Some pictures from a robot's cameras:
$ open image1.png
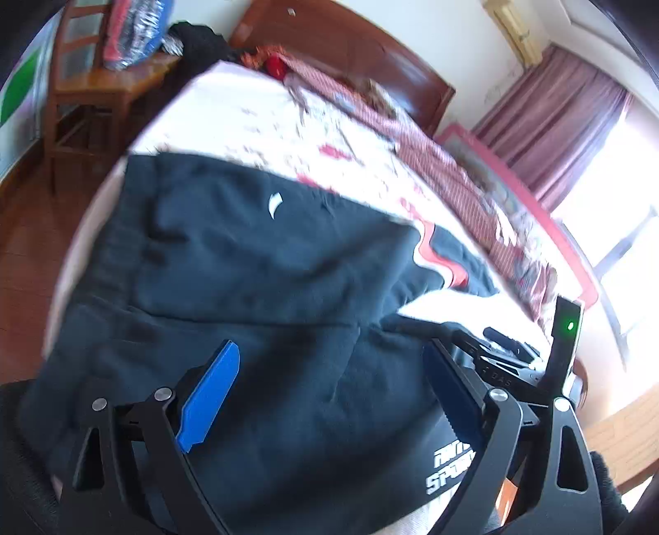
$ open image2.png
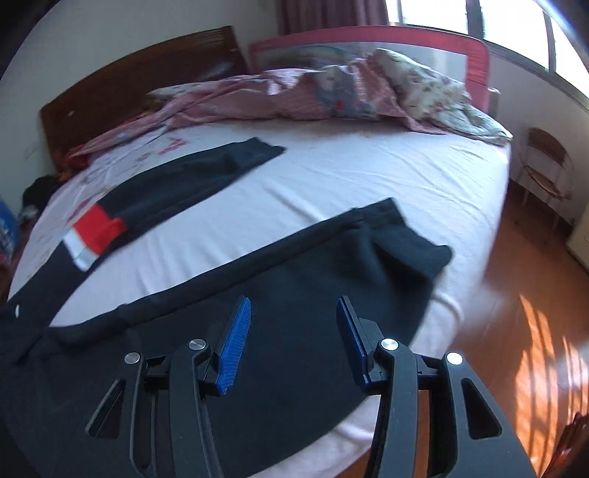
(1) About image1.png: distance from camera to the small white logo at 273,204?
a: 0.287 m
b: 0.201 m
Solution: a
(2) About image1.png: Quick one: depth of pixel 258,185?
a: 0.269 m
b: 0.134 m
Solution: a
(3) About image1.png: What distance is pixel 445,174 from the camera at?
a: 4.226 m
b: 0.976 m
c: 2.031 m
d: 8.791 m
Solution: b
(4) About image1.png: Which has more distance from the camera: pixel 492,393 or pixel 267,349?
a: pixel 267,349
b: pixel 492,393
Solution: a
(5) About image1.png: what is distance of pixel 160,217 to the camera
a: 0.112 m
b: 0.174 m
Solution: b
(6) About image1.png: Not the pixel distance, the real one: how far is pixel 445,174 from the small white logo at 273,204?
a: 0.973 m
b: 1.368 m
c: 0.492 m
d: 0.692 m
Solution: a
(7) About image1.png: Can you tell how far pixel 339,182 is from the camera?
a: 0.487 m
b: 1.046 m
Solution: a
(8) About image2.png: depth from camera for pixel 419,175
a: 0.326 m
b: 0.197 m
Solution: a
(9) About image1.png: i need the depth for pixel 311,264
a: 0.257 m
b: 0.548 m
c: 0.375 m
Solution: a
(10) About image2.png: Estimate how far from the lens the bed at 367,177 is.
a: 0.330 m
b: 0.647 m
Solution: a
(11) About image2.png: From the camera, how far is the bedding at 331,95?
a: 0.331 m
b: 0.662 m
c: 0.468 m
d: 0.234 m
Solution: c
